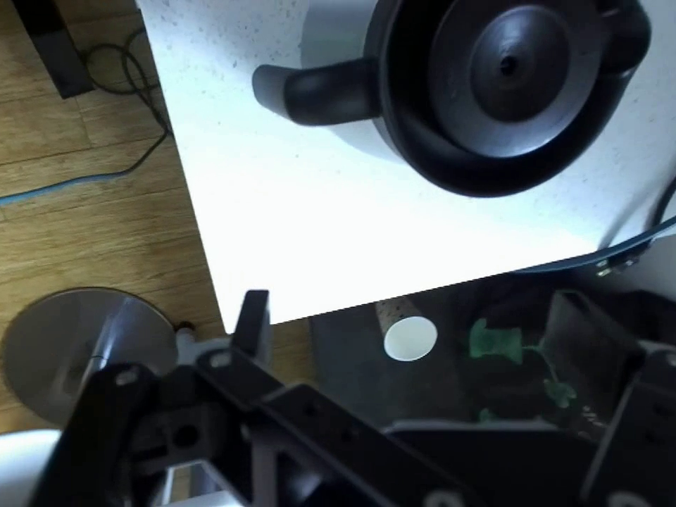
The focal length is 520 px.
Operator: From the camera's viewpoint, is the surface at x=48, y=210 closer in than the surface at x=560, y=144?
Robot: no
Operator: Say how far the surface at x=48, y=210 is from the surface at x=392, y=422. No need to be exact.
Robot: 95 cm
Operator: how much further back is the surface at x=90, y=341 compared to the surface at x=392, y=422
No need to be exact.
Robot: 35 cm
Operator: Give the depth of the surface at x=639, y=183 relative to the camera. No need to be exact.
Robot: 50 cm
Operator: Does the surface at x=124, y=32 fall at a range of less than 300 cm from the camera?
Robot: yes
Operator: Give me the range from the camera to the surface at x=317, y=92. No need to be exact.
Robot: 25 cm
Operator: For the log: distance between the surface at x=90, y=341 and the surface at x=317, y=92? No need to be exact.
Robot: 136 cm
